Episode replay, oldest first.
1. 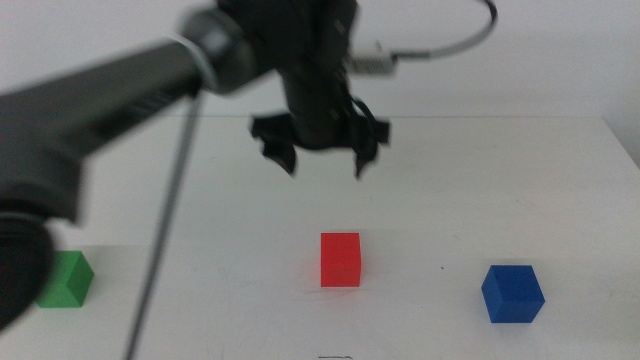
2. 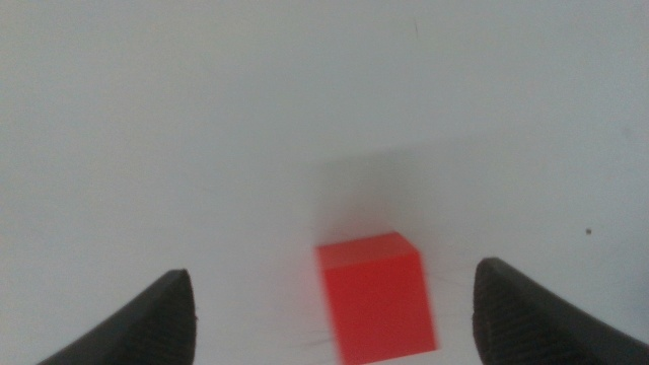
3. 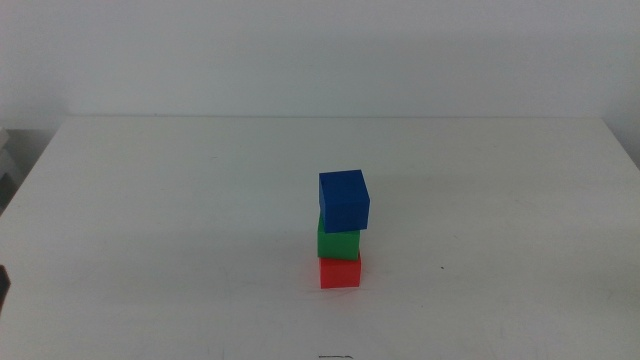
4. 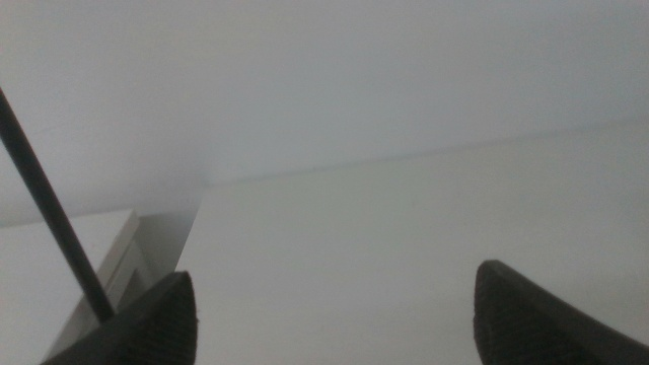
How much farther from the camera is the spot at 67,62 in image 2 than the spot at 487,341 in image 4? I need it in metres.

0.129 m

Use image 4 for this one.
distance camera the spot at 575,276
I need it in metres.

0.424 m

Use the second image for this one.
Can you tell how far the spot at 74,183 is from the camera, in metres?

0.246 m

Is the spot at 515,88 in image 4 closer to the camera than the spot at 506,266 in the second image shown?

No

